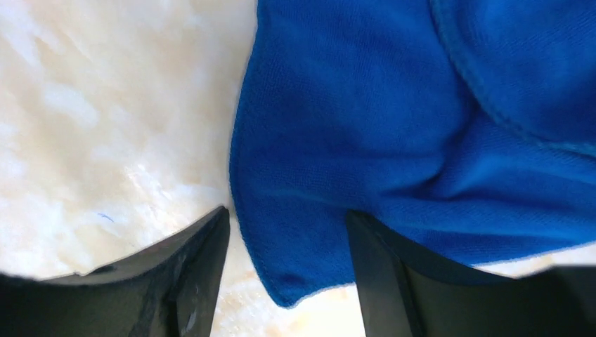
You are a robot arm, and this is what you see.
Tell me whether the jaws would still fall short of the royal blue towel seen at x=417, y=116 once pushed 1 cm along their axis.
yes

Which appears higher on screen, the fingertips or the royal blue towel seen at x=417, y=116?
the royal blue towel seen at x=417, y=116

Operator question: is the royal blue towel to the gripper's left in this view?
no

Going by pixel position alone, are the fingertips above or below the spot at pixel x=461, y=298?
above

